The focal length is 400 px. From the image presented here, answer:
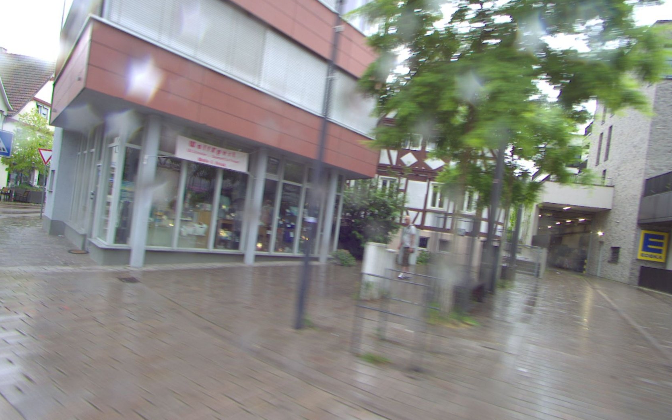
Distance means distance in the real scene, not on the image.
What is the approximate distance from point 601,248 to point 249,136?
2710 cm

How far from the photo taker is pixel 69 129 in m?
13.1

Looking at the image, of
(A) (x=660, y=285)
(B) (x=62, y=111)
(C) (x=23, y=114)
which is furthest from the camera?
(C) (x=23, y=114)

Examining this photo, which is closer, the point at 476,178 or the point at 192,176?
the point at 476,178

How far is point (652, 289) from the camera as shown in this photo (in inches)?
782

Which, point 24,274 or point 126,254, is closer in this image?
point 24,274

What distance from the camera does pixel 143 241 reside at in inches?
340

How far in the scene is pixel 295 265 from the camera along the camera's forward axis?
1171 centimetres

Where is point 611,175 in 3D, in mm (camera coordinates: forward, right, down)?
(26890, 18705, -2268)

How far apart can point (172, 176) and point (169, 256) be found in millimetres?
7493

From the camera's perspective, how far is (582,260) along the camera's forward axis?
29831 millimetres

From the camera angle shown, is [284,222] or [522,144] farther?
[284,222]

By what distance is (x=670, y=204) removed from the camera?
1849 cm

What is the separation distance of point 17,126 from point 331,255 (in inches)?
1110

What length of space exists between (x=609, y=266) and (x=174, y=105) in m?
26.8

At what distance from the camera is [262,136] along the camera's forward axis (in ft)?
33.8

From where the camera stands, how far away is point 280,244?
12.8 metres

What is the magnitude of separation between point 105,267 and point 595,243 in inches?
1201

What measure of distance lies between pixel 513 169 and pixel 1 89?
35.8 meters

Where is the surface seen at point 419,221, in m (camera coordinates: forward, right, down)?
(20.34, 4.30, 0.58)

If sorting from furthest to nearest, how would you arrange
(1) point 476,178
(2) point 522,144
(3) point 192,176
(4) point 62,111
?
(3) point 192,176 > (1) point 476,178 > (4) point 62,111 > (2) point 522,144

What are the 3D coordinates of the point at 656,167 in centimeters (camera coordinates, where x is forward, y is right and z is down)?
(2158, 1748, -222)

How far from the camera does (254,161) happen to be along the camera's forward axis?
11181mm
